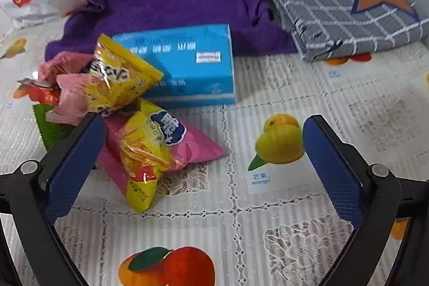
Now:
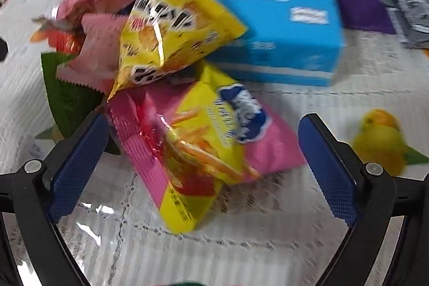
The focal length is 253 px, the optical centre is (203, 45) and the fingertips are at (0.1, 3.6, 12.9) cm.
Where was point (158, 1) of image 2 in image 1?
[104, 64]
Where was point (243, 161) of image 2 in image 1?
[169, 156]
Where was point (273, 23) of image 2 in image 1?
[183, 67]
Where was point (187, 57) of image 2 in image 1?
[127, 97]
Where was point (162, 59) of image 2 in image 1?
[112, 100]
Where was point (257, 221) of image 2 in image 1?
[192, 198]
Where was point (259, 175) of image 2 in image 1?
[182, 164]
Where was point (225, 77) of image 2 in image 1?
[154, 107]
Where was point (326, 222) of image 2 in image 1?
[240, 194]
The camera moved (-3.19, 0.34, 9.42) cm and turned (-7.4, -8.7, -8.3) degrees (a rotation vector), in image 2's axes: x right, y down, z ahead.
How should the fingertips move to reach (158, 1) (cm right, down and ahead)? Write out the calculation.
Same point in image 1: (104, 64)
Lens distortion: too large to triangulate
Estimated depth ~ 15.2 cm
Right of the camera = (x - centre x) * depth / focal length = (158 - 203) * 15.2 / 253 = -2.7 cm
Down from the camera = (y - centre y) * depth / focal length = (1 - 45) * 15.2 / 253 = -2.6 cm
From the fingertips = (right, down, depth) - fingertips = (-2.7, -2.6, 15.2) - (0.1, 3.6, 12.9) = (-2.8, -6.2, 2.3) cm
Is that point where the fingertips would close? no
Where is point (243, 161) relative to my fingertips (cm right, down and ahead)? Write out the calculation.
Same point in image 1: (169, 156)
Lens distortion: too large to triangulate
Estimated depth ~ 12.7 cm
Right of the camera ~ 2.1 cm
Down from the camera ~ 6.4 cm
From the fingertips = (right, down, depth) - fingertips = (2.1, 6.4, 12.7) - (0.1, 3.6, 12.9) = (2.0, 2.8, -0.2) cm
Is that point where the fingertips would close? no
